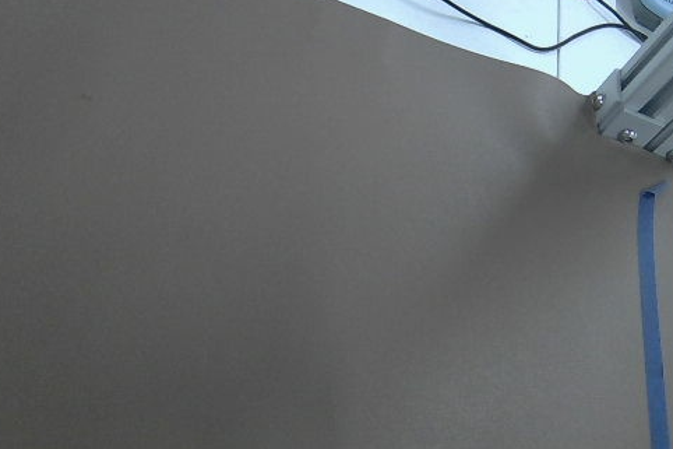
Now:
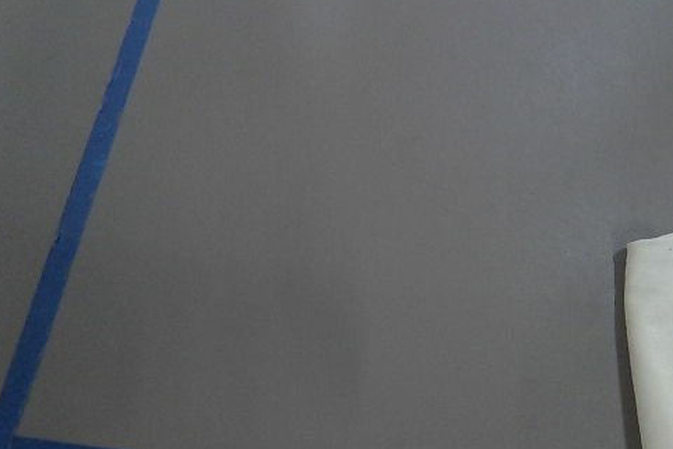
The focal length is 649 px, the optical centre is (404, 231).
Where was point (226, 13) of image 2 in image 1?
out of view
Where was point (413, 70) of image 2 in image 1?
[1, 291]
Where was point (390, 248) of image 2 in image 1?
out of view
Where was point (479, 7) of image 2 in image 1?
[137, 209]
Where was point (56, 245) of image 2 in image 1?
out of view
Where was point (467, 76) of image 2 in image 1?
[84, 304]
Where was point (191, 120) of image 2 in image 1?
out of view
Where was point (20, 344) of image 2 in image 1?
out of view
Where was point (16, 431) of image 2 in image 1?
out of view
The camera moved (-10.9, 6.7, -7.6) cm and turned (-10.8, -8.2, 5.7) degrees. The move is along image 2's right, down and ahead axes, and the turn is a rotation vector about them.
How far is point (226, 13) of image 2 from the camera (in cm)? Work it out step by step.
Match in image 1: out of view, so can't triangulate
Estimated depth ~ 30.8 cm
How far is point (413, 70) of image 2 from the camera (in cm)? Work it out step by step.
Match in image 1: (1, 291)
Lens distortion: small
Corrected for the turn = (1, 291) rotated by (10.8, 8.2, -5.7) degrees = (123, 201)
Shift in x = 123 - 413 = -290 px
Pixels from centre = 123 - 404 = -281 px
Depth = (focal length * move right - pixels from centre * move ahead) / shift = (649 * (-10.9) - (-281) * (-7.6)) / (-290) = (-7074.1 - 2135.6) / (-290) = -9209.7 / (-290) = 31.8 cm
